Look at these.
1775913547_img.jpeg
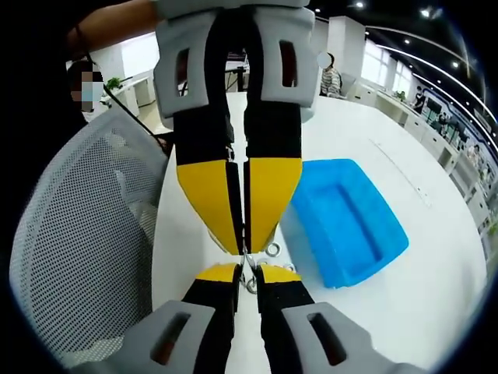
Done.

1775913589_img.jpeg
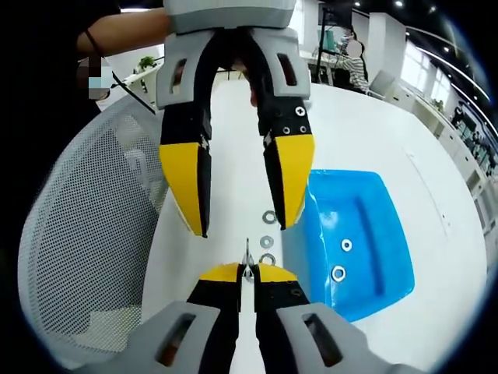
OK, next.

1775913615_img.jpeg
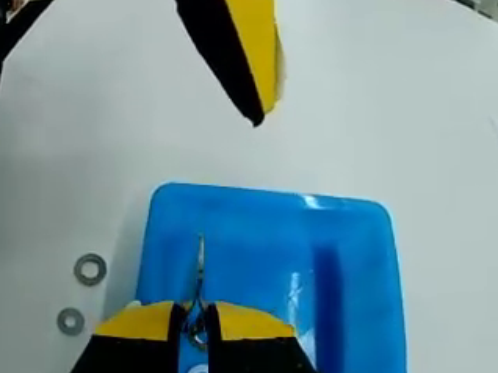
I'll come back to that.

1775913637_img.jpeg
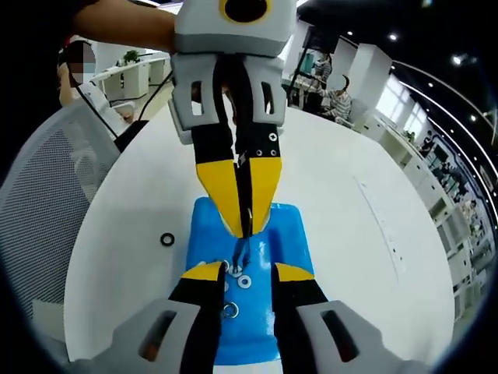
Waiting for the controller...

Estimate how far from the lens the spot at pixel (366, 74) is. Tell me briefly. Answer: The depth is 237.4 cm.
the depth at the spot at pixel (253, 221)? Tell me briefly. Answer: About 9.8 cm.
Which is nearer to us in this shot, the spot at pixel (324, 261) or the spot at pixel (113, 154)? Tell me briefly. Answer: Pretty sure it's the spot at pixel (324, 261).
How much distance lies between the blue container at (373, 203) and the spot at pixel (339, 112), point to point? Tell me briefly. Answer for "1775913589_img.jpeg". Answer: Approximately 34.8 cm.
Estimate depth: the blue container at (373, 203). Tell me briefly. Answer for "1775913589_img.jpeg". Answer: About 18.5 cm from the camera.
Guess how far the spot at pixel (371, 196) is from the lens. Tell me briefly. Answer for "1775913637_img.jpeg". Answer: 35.8 cm, roughly.
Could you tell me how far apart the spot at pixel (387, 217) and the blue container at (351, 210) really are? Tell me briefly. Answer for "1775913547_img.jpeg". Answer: 6.4 cm
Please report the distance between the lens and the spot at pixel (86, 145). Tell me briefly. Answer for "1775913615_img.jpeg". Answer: Estimated at 21.7 cm.
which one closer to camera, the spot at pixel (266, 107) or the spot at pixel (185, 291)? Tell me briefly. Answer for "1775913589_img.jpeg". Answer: The spot at pixel (266, 107) is closest.
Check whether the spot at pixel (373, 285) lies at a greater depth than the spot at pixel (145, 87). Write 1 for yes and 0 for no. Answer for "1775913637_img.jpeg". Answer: 0
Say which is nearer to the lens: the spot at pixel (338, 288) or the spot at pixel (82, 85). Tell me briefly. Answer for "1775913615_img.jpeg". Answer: Closer: the spot at pixel (338, 288)
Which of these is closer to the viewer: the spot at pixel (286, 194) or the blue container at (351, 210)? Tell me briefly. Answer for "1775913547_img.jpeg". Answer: It looks like the spot at pixel (286, 194) is nearer.
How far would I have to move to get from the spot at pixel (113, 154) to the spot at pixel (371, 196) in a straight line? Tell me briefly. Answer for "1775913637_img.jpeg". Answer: I'd say 62.5 cm.
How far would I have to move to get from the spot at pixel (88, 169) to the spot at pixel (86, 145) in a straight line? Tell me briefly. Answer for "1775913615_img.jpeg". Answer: Somewhere around 2.3 cm.
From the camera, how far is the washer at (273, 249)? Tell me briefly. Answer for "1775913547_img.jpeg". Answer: Depth: 18.7 cm.
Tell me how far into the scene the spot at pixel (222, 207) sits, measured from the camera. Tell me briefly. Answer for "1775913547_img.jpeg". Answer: Depth: 6.6 cm.
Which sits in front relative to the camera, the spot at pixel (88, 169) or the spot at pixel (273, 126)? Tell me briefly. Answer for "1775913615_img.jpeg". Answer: The spot at pixel (88, 169) sits closer.
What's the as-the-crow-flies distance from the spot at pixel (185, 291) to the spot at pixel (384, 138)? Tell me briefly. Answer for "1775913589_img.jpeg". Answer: Best guess: 55.7 cm.
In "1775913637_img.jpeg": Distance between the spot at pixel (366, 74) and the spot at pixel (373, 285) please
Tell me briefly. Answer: Estimated: 440.3 cm.
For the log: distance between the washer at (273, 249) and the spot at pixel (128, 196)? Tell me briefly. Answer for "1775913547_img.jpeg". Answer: Around 21.8 cm.
